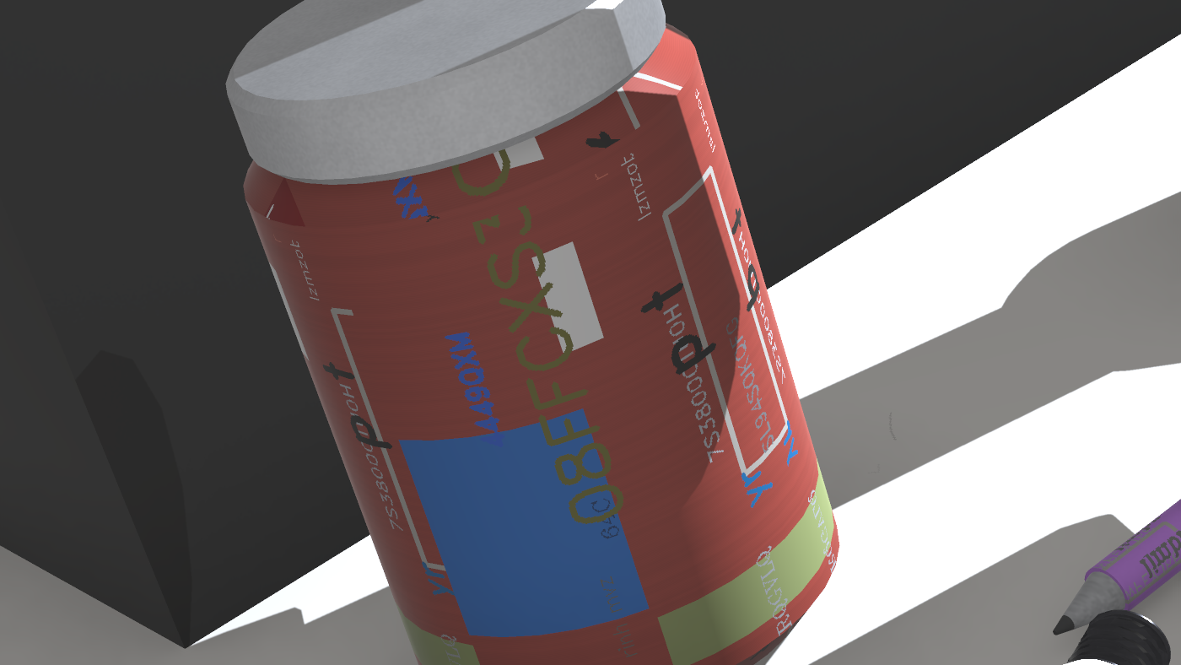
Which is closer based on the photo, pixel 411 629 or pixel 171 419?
pixel 411 629

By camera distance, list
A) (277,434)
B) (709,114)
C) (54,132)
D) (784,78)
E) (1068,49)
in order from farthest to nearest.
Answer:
(1068,49)
(784,78)
(277,434)
(54,132)
(709,114)

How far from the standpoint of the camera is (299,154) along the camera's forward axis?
47.8 centimetres

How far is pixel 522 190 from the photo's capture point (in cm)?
46.9

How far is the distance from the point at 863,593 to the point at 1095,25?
0.713 feet

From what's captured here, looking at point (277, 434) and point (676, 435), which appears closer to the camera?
point (676, 435)

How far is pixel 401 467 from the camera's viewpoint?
0.50m

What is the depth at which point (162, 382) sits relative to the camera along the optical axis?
57.2 cm

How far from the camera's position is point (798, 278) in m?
0.66

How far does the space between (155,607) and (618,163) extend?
0.17 meters

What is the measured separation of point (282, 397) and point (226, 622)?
46 millimetres

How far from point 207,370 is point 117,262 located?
0.097ft

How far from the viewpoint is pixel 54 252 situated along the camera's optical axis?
55.3 cm

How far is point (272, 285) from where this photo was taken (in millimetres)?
582

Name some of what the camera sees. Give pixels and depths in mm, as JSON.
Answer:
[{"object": "jar", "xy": [536, 327], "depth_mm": 478}]

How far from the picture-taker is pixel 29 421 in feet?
1.95

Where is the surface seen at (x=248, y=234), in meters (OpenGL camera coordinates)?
(-0.066, 0.019, -0.577)

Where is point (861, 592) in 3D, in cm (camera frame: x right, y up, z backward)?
(4.8, -4.6, -53.0)
